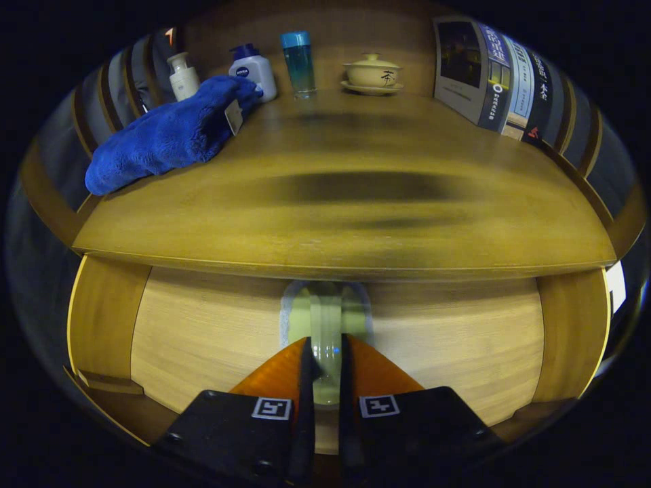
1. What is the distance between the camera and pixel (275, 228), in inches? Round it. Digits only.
4
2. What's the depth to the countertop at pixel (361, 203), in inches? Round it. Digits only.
4
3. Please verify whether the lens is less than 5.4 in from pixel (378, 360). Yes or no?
yes
